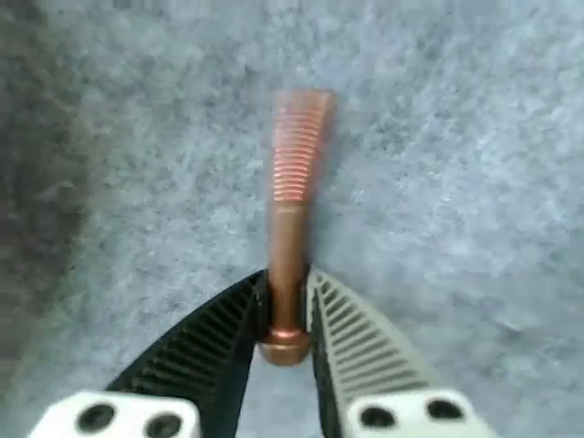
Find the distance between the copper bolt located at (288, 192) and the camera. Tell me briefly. The range from the camera to the copper bolt located at (288, 192) is 10.1 cm.
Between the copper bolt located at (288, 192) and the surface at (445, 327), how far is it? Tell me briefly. distance from the surface at (445, 327) to the copper bolt located at (288, 192) is roughly 6.1 cm
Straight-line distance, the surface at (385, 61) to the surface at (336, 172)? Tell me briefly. distance from the surface at (385, 61) to the surface at (336, 172) is roughly 2.7 cm
